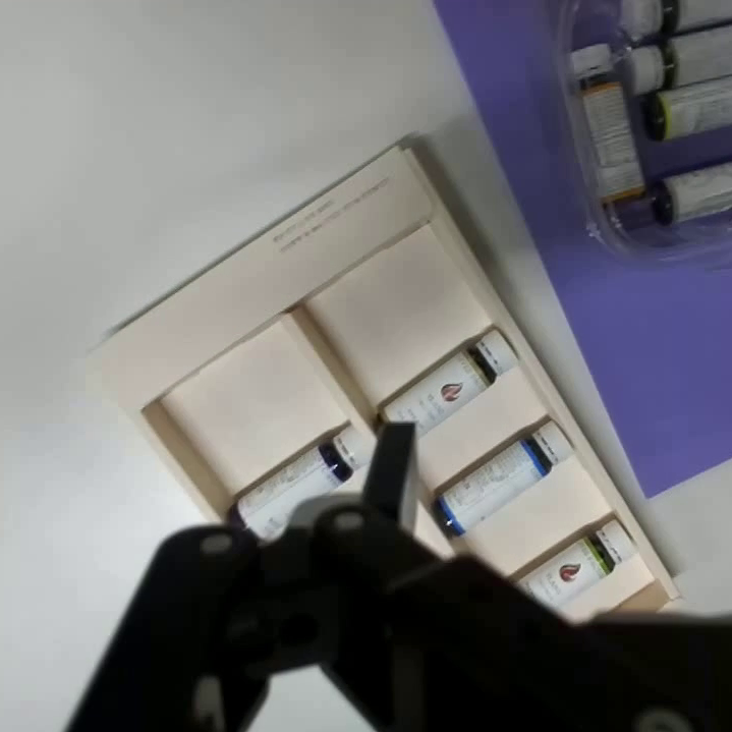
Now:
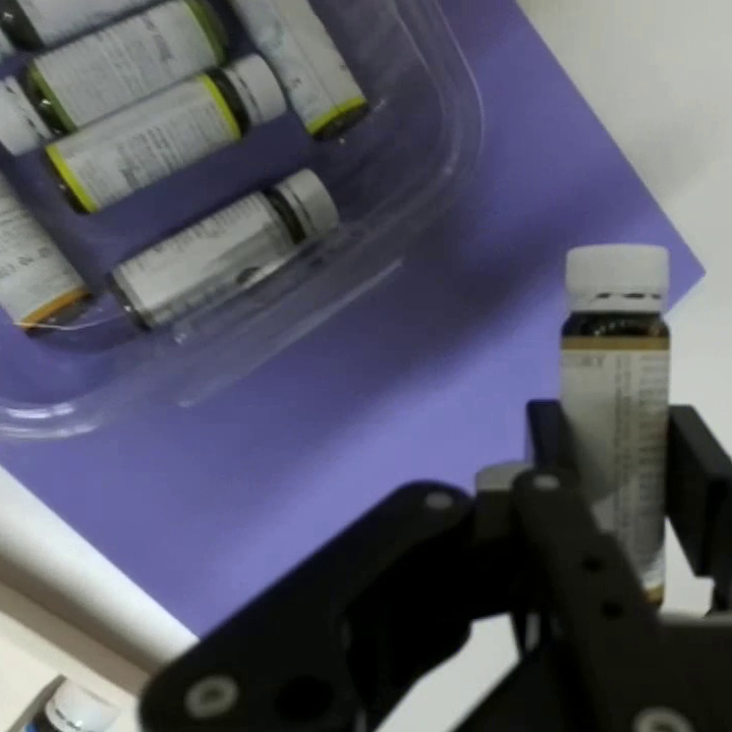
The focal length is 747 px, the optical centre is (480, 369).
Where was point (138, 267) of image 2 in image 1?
[682, 182]
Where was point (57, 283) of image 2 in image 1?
[636, 179]
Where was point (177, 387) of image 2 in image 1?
[659, 266]
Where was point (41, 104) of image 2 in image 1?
[667, 66]
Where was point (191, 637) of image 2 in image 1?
[610, 429]
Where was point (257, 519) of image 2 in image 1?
[673, 369]
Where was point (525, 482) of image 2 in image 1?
on the gripper
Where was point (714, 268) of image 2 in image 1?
out of view
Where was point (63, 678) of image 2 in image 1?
[538, 422]
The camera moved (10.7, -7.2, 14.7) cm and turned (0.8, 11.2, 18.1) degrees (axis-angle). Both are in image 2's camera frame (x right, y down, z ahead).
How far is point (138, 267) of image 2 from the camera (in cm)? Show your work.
Match in image 1: (682, 182)
Lens distortion: small
With the camera's turn undone = (682, 182) rotated by (-0.8, -11.2, -18.1) degrees = (469, 168)
Disparity in x = 469 - 138 = 331 px
Pixels from centre = 469 - 480 = -11 px
Depth = (focal length * move right - pixels from centre * move ahead) / disparity = (747 * 10.7 - (-11) * 14.7) / 331 = (7992.9 - (-161.7)) / 331 = 8154.6 / 331 = 24.6 cm
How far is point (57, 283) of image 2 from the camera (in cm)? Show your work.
Match in image 1: (636, 179)
Lens distortion: small
With the camera's turn undone = (636, 179) rotated by (-0.8, -11.2, -18.1) degrees = (426, 177)
Disparity in x = 426 - 57 = 369 px
Pixels from centre = 426 - 480 = -54 px
Depth = (focal length * move right - pixels from centre * move ahead) / disparity = (747 * 10.7 - (-54) * 14.7) / 369 = (7992.9 - (-793.8)) / 369 = 8786.7 / 369 = 23.8 cm
